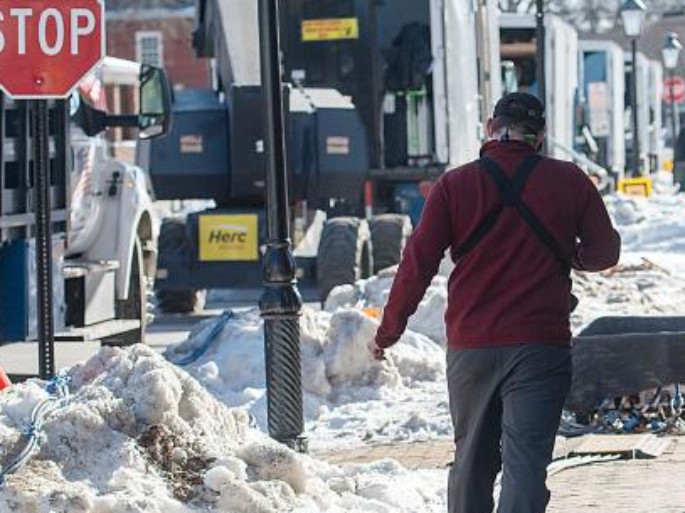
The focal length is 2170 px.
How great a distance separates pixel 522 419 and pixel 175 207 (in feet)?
133

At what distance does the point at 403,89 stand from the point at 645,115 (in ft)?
109

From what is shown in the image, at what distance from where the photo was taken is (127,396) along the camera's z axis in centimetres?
1023

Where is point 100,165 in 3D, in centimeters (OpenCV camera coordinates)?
(-226, -85, 2058)

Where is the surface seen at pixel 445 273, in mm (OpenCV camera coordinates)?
(937, 154, 19853)

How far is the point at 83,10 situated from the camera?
13491 mm

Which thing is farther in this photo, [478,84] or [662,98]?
[662,98]

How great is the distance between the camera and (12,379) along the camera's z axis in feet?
49.2

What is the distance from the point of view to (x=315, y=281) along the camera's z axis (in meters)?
23.3

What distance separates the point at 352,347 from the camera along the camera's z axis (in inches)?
586

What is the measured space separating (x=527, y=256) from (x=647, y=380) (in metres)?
5.53

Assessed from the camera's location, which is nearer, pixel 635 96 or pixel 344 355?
pixel 344 355

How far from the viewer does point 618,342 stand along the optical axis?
13.2m

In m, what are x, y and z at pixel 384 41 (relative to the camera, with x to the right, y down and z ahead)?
(0.44, -2.25, 22.74)

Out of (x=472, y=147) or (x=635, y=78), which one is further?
(x=635, y=78)

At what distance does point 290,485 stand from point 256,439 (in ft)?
0.97

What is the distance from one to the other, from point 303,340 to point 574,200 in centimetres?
702

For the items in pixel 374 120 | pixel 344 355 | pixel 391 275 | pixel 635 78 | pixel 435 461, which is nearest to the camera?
pixel 435 461

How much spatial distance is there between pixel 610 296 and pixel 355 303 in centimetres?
370

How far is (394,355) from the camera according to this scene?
15173mm

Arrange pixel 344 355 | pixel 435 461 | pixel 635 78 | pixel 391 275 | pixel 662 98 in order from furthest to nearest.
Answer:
pixel 662 98
pixel 635 78
pixel 391 275
pixel 344 355
pixel 435 461

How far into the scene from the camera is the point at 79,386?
35.3ft

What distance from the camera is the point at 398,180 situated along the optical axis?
23.2m
